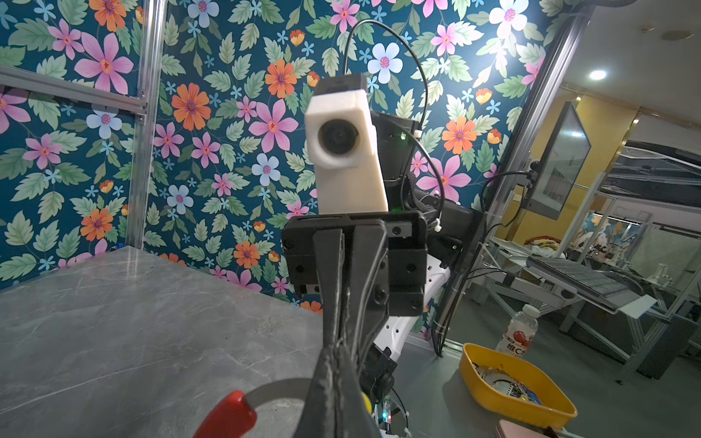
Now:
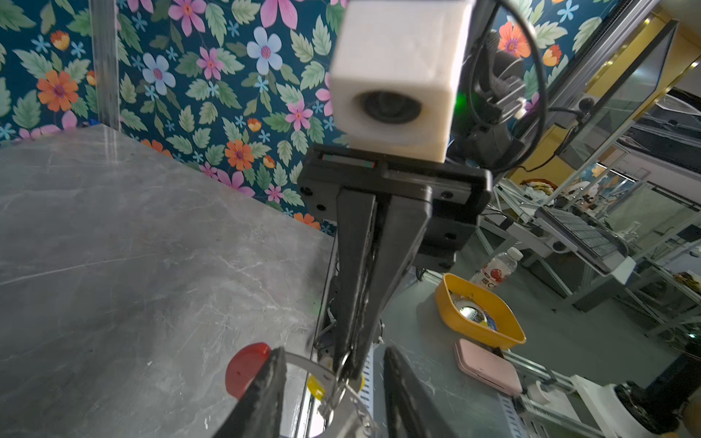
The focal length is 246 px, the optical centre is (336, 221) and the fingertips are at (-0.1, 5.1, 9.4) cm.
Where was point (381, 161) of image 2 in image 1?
[344, 216]
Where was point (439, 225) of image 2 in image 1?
[399, 257]
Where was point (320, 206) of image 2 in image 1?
[300, 267]
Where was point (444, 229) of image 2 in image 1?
[403, 260]
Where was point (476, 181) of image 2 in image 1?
[413, 217]
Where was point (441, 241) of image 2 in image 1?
[406, 278]
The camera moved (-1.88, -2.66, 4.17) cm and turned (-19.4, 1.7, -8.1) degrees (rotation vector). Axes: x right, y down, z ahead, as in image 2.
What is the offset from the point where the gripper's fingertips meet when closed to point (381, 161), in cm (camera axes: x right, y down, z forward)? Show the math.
In image 1: (344, 216)
Lens distortion: small
Without the rotation = (344, 216) rotated by (19.4, -1.7, 8.1) degrees = (344, 130)
Disparity in x = 344 − 381 = -37 px
Pixels from centre = 344 − 336 = 8 px
Depth = (focal length × move right − pixels from centre × move ahead) / disparity = (246 × (-1.88) − 8 × 4.17) / (-37) = (-462.48 − 33.36) / (-37) = -495.84 / (-37) = 13.4 cm
Right of the camera ≈ 2.4 cm
Down from the camera ≈ -3.0 cm
From the fingertips = (right, down, depth) − fingertips = (2.4, -3.0, 13.4) − (-0.1, 5.1, 9.4) = (2.5, -8.1, 4.0) cm
Between the fingers? no
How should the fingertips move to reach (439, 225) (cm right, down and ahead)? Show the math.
In image 1: (399, 257)
Lens distortion: small
Without the rotation = (399, 257) rotated by (19.4, -1.7, 8.1) degrees = (392, 181)
Disparity in x = 392 − 439 = -47 px
Pixels from centre = 392 − 336 = 56 px
Depth = (focal length × move right − pixels from centre × move ahead) / disparity = (246 × (-1.88) − 56 × 4.17) / (-47) = (-462.48 − 233.52) / (-47) = -696 / (-47) = 14.8 cm
Right of the camera = (x − centre x) × depth / focal length = (439 − 336) × 14.8 / 246 = 6.2 cm
Down from the camera = (y − centre y) × depth / focal length = (225 − 221) × 14.8 / 246 = 0.2 cm
From the fingertips = (right, down, depth) − fingertips = (6.2, 0.2, 14.8) − (-0.1, 5.1, 9.4) = (6.3, -4.9, 5.4) cm
Between the fingers? no
